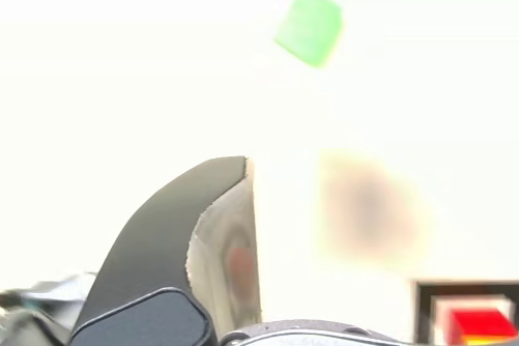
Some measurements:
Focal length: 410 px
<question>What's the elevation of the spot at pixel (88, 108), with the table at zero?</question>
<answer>0.000 m</answer>
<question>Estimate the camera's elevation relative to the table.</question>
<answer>0.326 m</answer>
